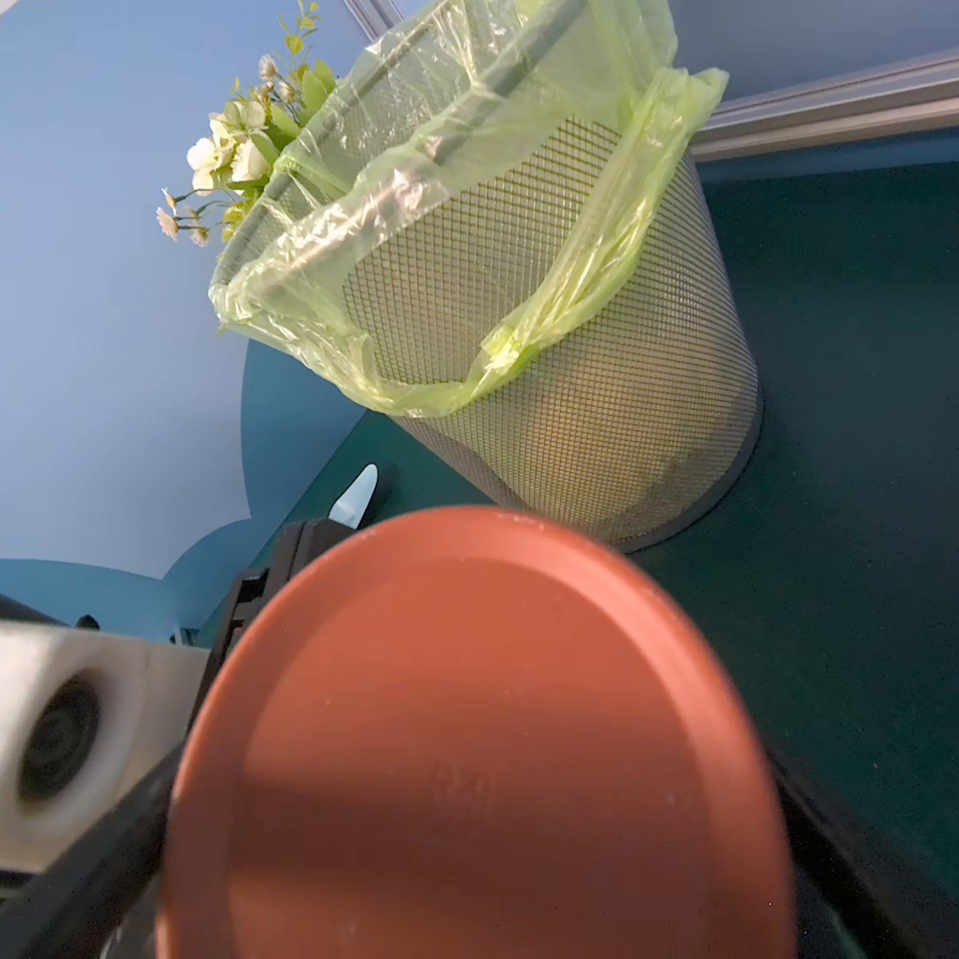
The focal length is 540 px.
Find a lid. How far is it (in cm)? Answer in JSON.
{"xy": [477, 773], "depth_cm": 7.4}
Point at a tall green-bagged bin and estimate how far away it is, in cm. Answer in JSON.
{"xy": [471, 254], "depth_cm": 20.9}
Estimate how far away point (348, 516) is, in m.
0.605
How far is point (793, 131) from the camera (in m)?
0.406
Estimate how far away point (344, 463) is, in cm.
70.4
